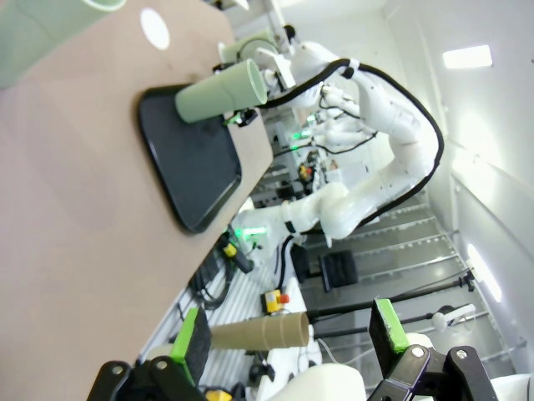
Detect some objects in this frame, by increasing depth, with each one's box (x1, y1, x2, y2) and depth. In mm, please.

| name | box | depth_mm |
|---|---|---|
| black tray | [138, 85, 242, 233] | 586 |
| brown cardboard tube | [211, 312, 309, 351] | 673 |

